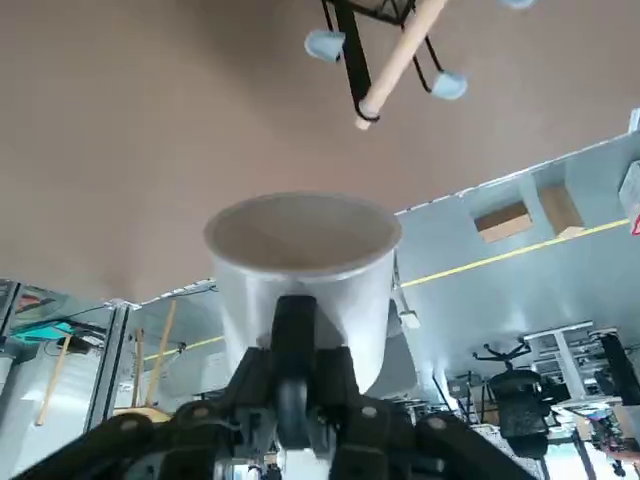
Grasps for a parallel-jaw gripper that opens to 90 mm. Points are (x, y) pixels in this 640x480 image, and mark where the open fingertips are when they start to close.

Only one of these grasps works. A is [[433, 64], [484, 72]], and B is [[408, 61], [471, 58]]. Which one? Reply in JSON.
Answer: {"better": "B", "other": "finger_hits_object"}

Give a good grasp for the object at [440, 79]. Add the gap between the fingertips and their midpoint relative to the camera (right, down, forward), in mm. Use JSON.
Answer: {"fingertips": [[406, 54], [470, 73]], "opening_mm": 58, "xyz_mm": [92, -141, 302]}

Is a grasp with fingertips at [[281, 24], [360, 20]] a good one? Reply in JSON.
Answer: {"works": true}

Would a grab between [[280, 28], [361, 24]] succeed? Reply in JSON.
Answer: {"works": true}

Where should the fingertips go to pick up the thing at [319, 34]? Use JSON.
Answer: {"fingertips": [[288, 29], [355, 19]]}

